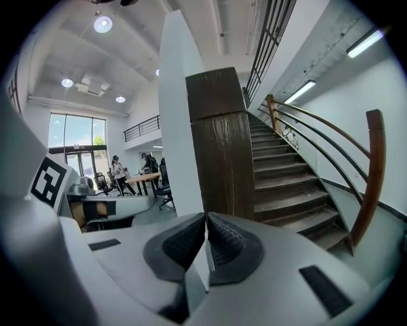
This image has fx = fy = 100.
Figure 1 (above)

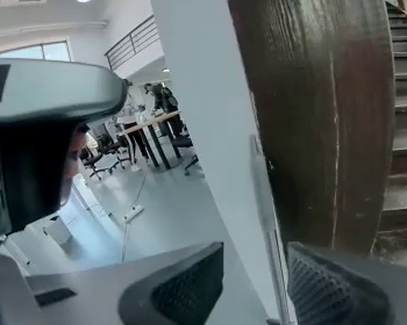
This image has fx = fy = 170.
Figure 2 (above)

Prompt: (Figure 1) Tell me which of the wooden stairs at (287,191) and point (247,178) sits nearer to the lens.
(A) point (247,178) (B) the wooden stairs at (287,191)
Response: (A) point (247,178)

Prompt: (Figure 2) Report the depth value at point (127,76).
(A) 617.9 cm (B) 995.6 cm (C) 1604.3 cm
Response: (A) 617.9 cm

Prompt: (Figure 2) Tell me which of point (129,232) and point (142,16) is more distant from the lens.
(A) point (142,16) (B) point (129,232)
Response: (A) point (142,16)

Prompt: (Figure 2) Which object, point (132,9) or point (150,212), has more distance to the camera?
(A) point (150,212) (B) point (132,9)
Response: (B) point (132,9)

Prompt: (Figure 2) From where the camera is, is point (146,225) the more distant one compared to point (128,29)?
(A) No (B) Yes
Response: (A) No

